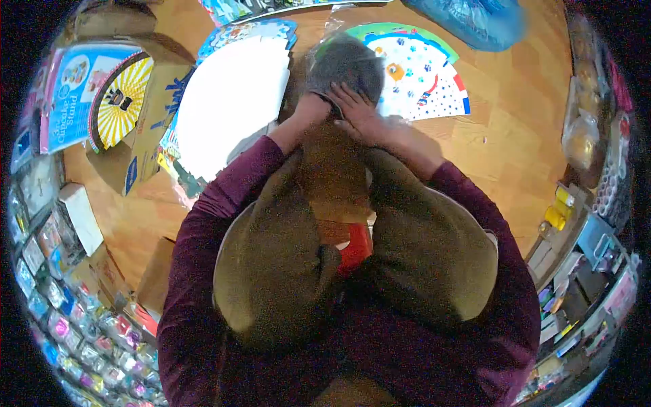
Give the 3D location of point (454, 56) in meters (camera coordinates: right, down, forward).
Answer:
(0.315, -0.377, 0.346)

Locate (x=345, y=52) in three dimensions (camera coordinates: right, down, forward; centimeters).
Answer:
(3.6, -33.3, 35.9)

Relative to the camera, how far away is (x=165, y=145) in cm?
43.2

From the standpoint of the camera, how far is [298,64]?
1.288 feet

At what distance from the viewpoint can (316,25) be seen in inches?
13.67

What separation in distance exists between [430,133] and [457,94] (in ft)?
0.459

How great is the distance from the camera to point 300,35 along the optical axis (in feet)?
1.195

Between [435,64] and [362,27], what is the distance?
0.192 metres

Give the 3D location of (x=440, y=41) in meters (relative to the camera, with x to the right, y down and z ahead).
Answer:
(0.273, -0.401, 0.329)

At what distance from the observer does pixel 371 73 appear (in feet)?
1.235

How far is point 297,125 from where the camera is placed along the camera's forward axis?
33.2 cm

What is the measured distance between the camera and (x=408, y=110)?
0.438 m

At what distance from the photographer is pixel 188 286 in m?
0.197

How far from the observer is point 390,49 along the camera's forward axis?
35.4 cm
